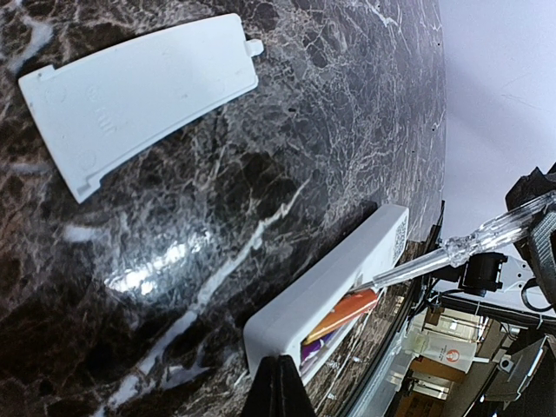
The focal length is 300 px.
Q1. the orange battery located at column 352, row 306 relative to the jaws, all three axes please
[A] left: 31 millimetres / up: 3 millimetres / forward: 28 millimetres
[B] right: 31 millimetres / up: 3 millimetres / forward: 28 millimetres
A1. B

